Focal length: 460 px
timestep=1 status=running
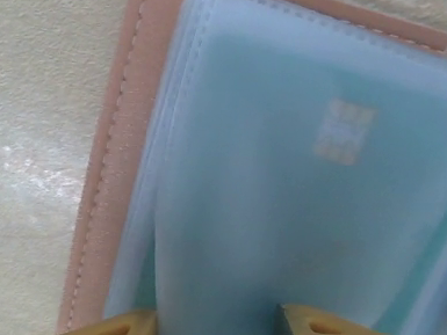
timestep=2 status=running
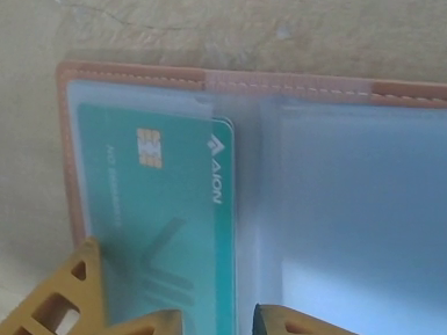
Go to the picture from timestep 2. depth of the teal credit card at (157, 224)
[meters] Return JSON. {"answer_m": 0.136}
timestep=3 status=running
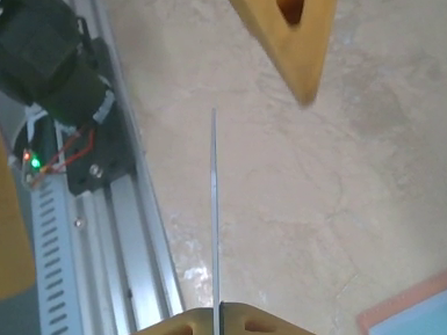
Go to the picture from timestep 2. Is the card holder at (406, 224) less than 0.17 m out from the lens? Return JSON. {"answer": true}
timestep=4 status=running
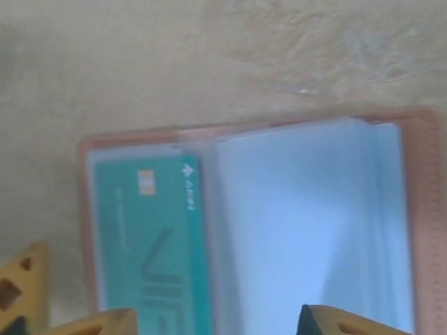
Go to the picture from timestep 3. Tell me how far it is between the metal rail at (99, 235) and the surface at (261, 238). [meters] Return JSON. {"answer_m": 0.152}
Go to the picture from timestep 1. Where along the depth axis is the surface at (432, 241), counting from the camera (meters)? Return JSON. {"answer_m": 0.088}
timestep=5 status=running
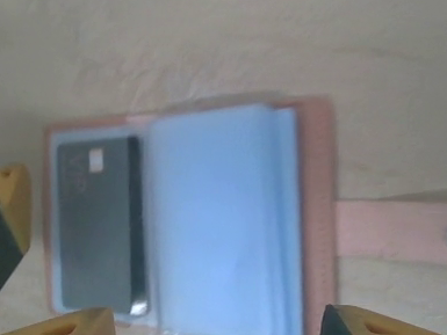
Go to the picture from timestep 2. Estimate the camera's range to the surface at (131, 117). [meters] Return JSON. {"answer_m": 0.129}
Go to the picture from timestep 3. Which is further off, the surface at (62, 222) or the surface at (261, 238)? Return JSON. {"answer": "surface at (62, 222)"}
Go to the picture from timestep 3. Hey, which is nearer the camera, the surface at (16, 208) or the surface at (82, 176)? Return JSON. {"answer": "surface at (16, 208)"}
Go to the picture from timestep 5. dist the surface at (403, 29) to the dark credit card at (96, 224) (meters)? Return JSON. {"answer_m": 0.164}
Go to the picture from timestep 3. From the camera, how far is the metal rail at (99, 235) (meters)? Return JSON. {"answer_m": 0.408}
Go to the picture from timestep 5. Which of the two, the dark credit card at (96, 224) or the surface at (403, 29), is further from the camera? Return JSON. {"answer": "dark credit card at (96, 224)"}
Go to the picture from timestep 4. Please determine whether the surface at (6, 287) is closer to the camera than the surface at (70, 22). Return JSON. {"answer": true}
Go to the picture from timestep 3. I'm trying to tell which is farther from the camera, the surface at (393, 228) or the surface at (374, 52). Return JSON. {"answer": "surface at (374, 52)"}
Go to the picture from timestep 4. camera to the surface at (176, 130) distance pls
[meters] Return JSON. {"answer_m": 0.199}
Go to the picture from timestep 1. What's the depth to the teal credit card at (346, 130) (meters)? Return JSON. {"answer_m": 0.081}
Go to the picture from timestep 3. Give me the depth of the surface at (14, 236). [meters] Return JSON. {"answer_m": 0.091}
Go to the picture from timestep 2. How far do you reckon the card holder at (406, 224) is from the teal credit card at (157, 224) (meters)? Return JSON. {"answer_m": 0.069}
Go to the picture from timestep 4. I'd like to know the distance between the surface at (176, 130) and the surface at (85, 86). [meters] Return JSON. {"answer_m": 0.057}
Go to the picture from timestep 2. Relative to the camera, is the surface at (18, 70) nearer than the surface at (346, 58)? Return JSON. {"answer": false}
